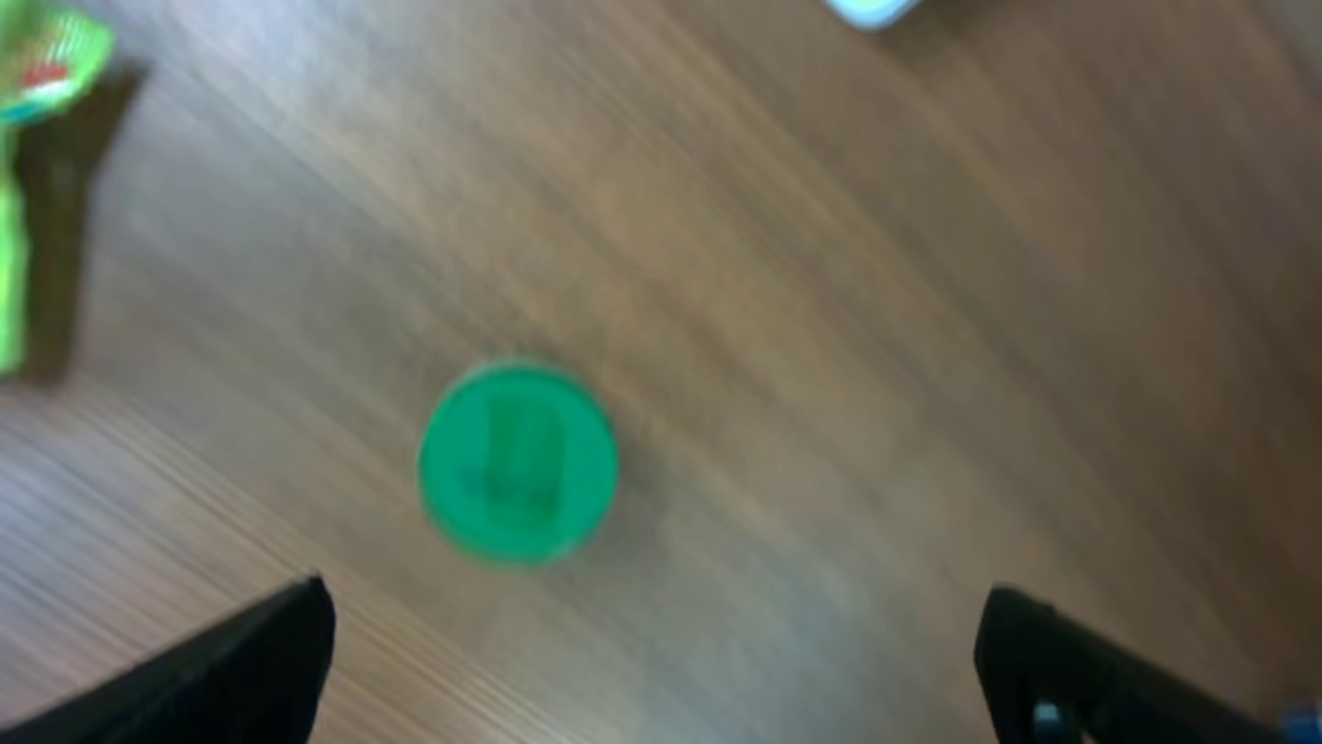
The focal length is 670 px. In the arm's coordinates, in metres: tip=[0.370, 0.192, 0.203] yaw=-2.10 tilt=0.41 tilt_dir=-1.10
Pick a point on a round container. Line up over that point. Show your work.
Round container: at (517, 457)
Where the gripper would land: (550, 410)
Gap right in the image ≈ -0.014 m
Gap up in the image ≈ -0.020 m
Image right, in the arm's axes = (cos(yaw), sin(yaw)) = (cos(-2.10), sin(-2.10)) = (-0.505, -0.863)
Image up, in the arm's axes = (-sin(yaw), cos(yaw)) = (0.863, -0.505)
Move = gap right * image right + gap up * image up = -0.014 * (-0.505, -0.863) + (-0.020) * (0.863, -0.505) = (-0.010, 0.022) m
Goal = tip + move = (0.370, 0.192) + (-0.010, 0.022) = (0.360, 0.214) m
Length of the move = sqrt((-0.010)^2 + 0.022^2) = 0.024 m
Lined up already (within 0.02 m)? 0.024 >= 0.02, so no
